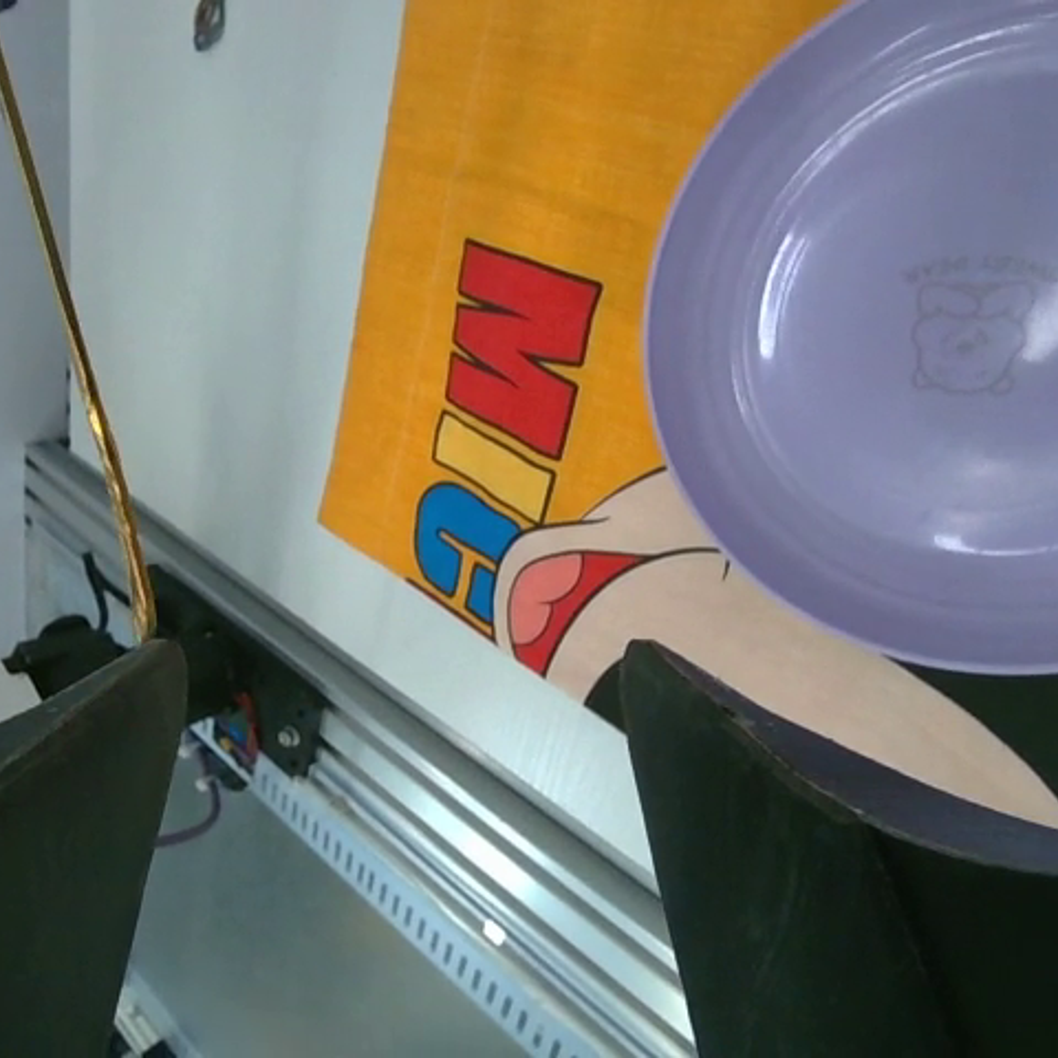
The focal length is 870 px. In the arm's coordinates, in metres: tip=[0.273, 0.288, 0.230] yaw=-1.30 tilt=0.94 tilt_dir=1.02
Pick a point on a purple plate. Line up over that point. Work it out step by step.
Purple plate: pixel (887, 340)
Spot straight below the gripper: (818, 493)
Error right in the picture ≈ 0.016 m
Error up in the picture ≈ 0.051 m
Picture right, in the arm's axes = (cos(yaw), sin(yaw)) = (cos(-1.30), sin(-1.30)) = (0.267, -0.964)
Picture up, in the arm's axes = (-sin(yaw), cos(yaw)) = (0.964, 0.267)
Move = error right × picture right + error up × picture up = 0.016 × (0.267, -0.964) + 0.051 × (0.964, 0.267) = (0.053, -0.002) m
Target = tip + move = (0.273, 0.288) + (0.053, -0.002) = (0.326, 0.286) m
Distance to move = √(0.053² + (-0.002)²) = 0.053 m
Already lined up (within 0.02 m)? 0.053 ≥ 0.02, so no
